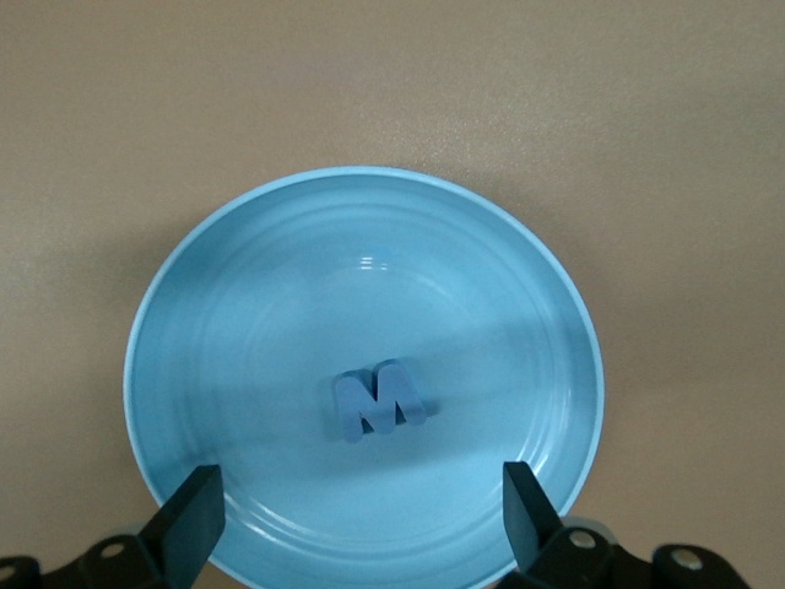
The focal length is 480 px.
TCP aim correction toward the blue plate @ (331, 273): 1.6 cm to the left / 6.5 cm up.
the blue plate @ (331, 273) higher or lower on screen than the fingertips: Higher.
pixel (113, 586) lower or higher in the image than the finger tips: Lower.
